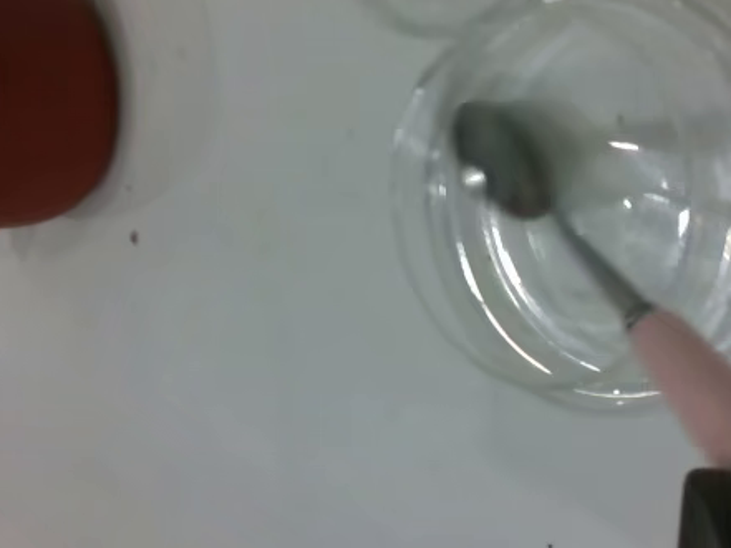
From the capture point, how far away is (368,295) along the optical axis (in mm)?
265

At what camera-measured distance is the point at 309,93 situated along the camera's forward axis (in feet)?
0.892

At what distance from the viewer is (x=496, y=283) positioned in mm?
234

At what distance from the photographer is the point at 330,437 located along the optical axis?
28.3 cm

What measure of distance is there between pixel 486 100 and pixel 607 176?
0.036 meters

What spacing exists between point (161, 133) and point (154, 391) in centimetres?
8.8

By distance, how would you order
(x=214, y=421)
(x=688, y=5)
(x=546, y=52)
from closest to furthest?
(x=688, y=5) < (x=546, y=52) < (x=214, y=421)

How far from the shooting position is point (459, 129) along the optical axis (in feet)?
0.767

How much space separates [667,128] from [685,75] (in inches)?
0.42

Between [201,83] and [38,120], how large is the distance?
2.12 inches

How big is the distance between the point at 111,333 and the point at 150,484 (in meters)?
0.055

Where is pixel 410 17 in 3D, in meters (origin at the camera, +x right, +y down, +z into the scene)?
(0.011, -0.062, 0.242)

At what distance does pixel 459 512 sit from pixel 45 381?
8.47 inches

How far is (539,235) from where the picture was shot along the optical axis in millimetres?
223

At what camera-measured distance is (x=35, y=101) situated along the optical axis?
0.316 m

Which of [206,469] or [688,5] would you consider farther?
[206,469]

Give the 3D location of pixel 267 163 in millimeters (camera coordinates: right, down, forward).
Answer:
(-28, -32, 288)

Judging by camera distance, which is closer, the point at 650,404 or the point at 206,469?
the point at 650,404

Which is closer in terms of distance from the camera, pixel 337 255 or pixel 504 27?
pixel 504 27

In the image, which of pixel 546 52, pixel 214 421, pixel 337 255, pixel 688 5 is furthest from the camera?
pixel 214 421

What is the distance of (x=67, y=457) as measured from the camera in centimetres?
39.9

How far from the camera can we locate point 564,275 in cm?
21.9

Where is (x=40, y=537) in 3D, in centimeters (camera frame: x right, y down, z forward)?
(-13.4, 10.9, 42.6)
